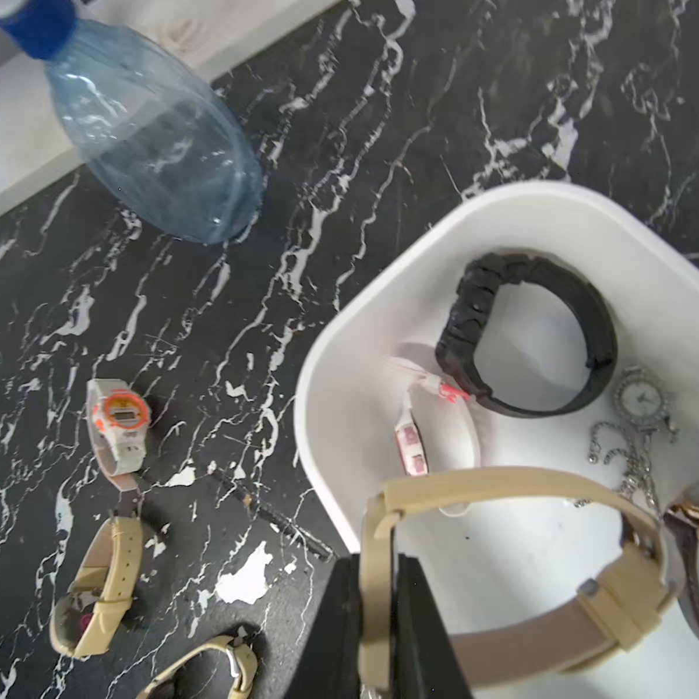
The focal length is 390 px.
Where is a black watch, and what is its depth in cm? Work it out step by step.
Pixel: (496, 270)
Endpoints: (451, 310), (614, 368)
Size in pixels = √((614 - 451)² + (368 - 310)²) = 173 px
Real size ≈ 8.6 cm
Distance from the camera = focal length · real size / size in pixels = 390 · 8.6 / 173 = 19.4 cm
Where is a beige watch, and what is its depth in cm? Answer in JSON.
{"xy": [80, 629], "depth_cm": 22.2}
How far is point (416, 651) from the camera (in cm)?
6.4
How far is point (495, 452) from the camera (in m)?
0.211
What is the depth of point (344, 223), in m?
0.269
